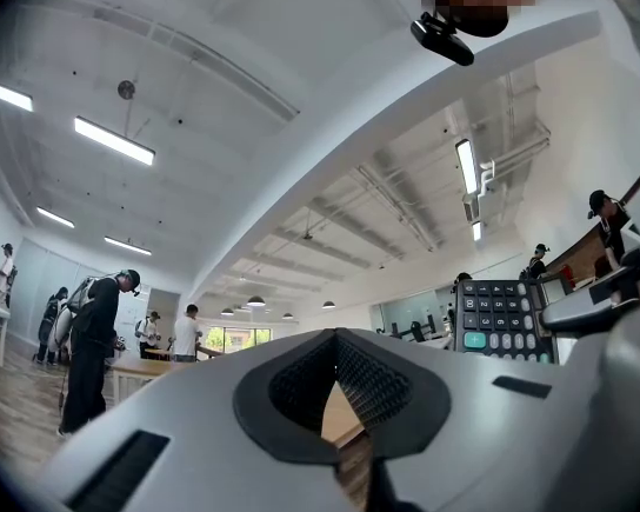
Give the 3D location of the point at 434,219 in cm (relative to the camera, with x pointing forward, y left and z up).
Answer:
(398.0, -296.6, 92.4)

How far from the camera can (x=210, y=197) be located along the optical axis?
312.8 cm

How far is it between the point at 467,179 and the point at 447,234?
3.230 meters

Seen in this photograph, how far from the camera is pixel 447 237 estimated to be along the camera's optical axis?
4792 millimetres

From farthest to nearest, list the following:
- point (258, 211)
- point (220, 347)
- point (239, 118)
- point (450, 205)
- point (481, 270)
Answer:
point (220, 347) > point (481, 270) > point (450, 205) > point (239, 118) > point (258, 211)

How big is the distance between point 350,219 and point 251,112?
301.6cm

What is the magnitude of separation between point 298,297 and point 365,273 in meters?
3.569

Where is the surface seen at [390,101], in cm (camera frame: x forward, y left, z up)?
(70.2, -36.1, 82.1)

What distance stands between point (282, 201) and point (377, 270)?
21.175 feet

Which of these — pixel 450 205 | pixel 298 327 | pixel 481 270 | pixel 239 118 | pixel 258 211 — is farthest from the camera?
pixel 298 327

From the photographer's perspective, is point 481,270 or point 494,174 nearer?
point 494,174

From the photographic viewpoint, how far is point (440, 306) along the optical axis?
18.364 ft

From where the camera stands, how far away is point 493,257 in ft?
13.134

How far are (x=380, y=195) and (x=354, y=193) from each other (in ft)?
1.864

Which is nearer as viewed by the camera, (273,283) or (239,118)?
(239,118)

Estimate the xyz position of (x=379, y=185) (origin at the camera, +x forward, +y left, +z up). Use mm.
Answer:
(2765, -1005, 1205)

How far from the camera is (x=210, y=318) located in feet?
21.510

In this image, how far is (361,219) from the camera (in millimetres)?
4179

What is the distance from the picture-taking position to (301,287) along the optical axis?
7.879m

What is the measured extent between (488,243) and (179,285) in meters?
9.477

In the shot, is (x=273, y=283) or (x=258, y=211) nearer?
(x=258, y=211)

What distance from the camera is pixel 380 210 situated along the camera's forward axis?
3.834 meters

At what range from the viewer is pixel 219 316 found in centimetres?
685.1
